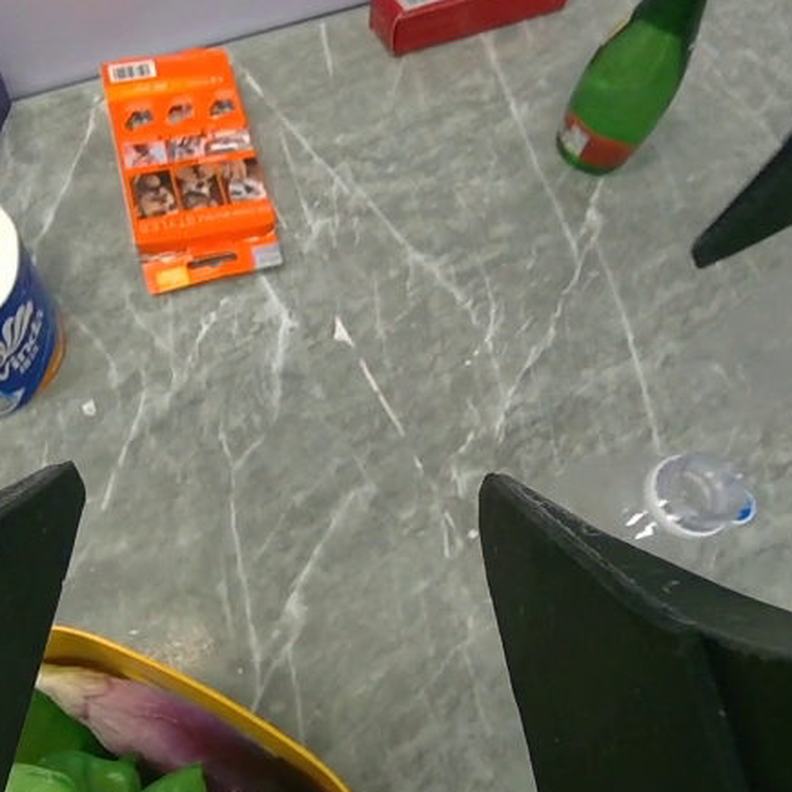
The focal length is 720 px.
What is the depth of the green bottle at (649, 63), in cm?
50.9
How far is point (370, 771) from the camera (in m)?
0.39
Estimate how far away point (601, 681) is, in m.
0.09
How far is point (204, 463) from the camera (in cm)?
45.3
